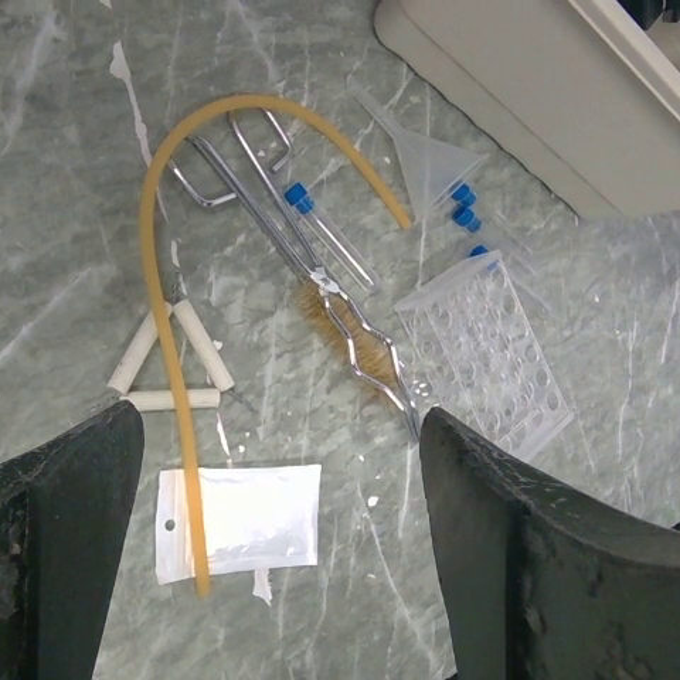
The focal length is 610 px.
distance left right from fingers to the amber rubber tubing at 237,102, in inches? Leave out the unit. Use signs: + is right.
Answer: -1.4
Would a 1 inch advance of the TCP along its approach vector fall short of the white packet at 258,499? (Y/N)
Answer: Y
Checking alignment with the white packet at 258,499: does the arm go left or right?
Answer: left
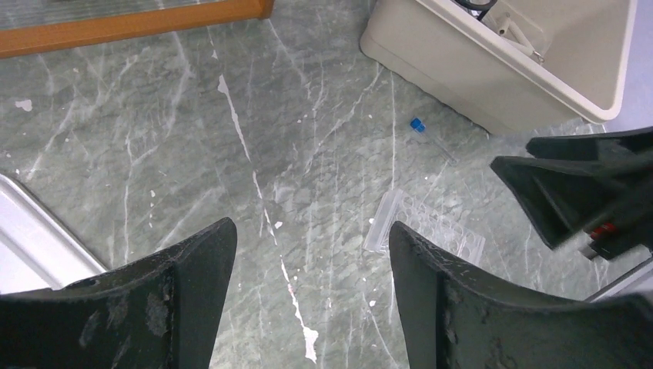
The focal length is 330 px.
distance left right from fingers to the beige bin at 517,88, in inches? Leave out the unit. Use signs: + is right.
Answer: 8.4
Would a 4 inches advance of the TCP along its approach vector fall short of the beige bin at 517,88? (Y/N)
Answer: Y
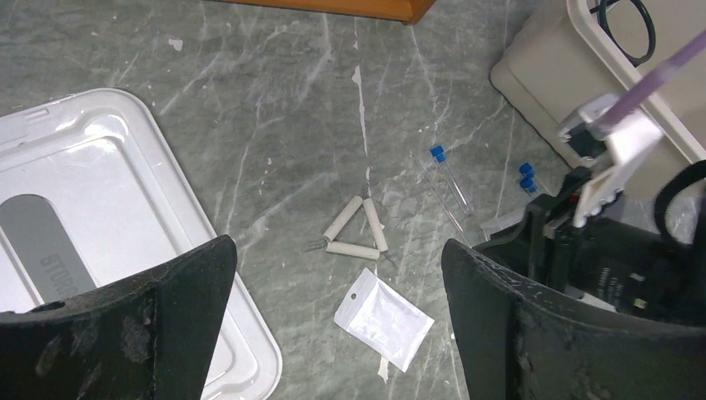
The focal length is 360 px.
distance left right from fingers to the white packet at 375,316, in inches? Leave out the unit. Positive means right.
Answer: 1.1
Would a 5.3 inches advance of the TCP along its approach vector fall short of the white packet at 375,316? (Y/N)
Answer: N
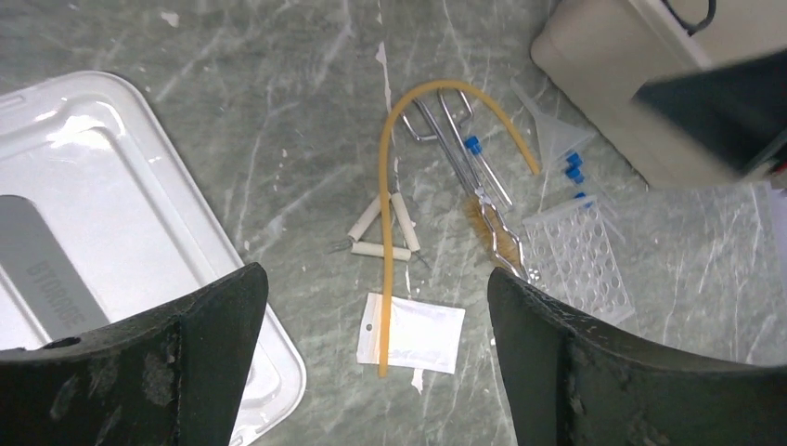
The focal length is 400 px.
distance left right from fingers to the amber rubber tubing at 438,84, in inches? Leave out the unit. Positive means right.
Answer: 1.9
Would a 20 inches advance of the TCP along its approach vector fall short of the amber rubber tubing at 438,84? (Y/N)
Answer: N
